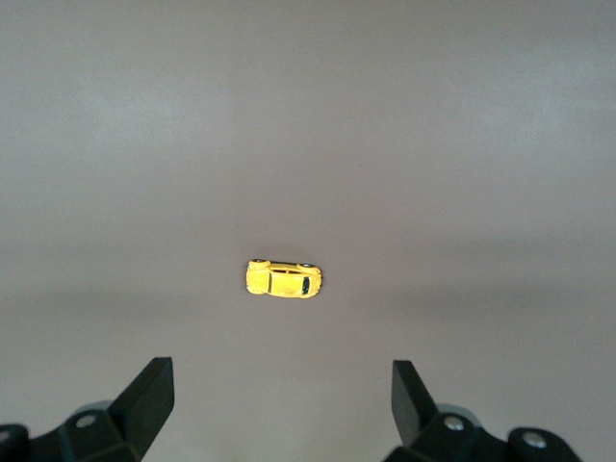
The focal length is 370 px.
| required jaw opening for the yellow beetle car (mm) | 47 |
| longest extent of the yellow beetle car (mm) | 105 |
